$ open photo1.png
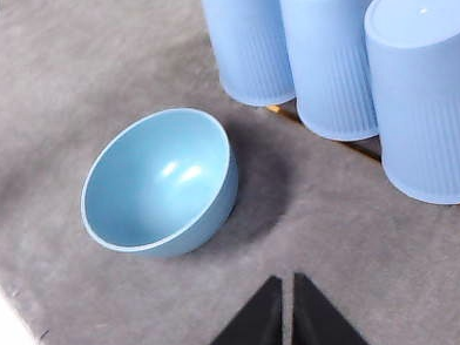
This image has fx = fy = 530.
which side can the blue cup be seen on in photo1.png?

right

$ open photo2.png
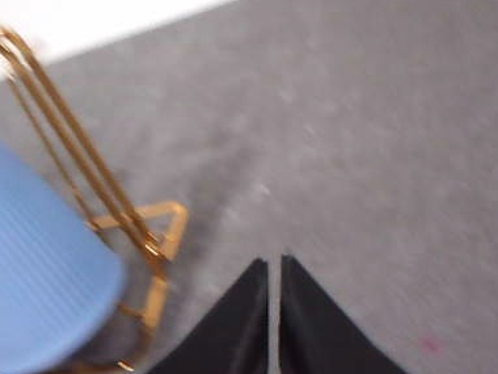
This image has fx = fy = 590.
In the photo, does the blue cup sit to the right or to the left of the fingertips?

left

